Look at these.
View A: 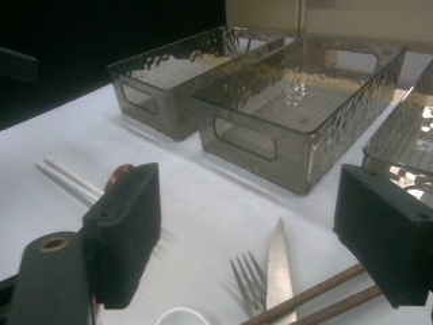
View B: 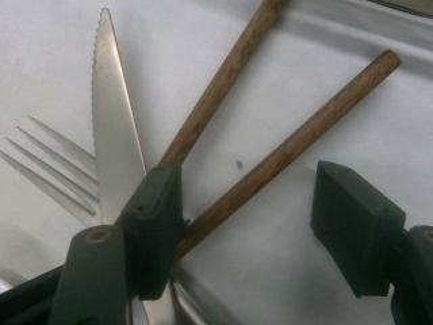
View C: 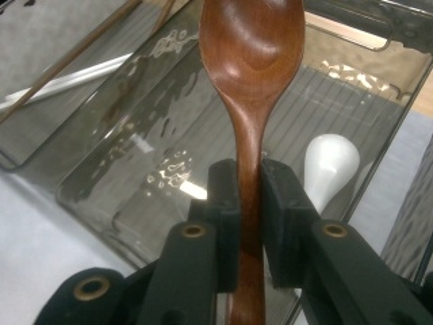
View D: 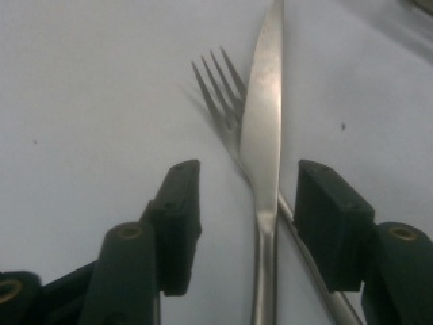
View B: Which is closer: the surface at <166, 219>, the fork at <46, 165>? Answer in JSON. {"result": "surface at <166, 219>"}
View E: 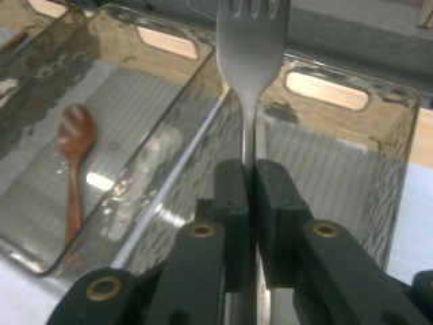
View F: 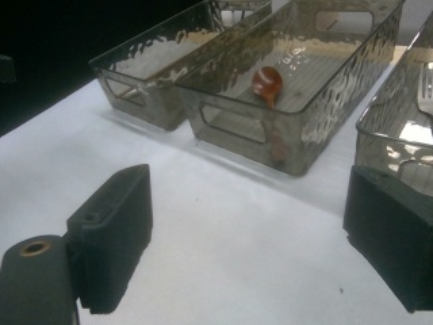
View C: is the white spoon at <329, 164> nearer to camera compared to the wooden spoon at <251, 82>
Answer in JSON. {"result": false}
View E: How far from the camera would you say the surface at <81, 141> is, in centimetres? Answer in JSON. {"result_cm": 31.9}
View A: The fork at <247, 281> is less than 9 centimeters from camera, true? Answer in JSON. {"result": false}
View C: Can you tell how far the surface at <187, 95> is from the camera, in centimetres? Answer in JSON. {"result_cm": 24.9}
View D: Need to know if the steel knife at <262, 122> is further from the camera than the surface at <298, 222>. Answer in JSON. {"result": true}
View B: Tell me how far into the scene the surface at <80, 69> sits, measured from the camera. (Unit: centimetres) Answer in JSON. {"result_cm": 13.1}
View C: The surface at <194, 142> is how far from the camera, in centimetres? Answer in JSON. {"result_cm": 27.2}
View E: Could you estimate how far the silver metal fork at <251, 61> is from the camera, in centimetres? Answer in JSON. {"result_cm": 8.7}
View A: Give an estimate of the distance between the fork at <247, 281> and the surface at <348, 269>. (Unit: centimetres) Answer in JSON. {"result_cm": 7.7}
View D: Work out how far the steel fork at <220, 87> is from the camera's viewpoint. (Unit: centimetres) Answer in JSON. {"result_cm": 16.7}
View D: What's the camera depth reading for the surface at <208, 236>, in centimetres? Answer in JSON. {"result_cm": 15.4}
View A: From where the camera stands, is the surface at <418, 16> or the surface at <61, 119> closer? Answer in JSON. {"result": "surface at <61, 119>"}
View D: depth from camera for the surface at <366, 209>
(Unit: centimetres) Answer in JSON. {"result_cm": 6.9}
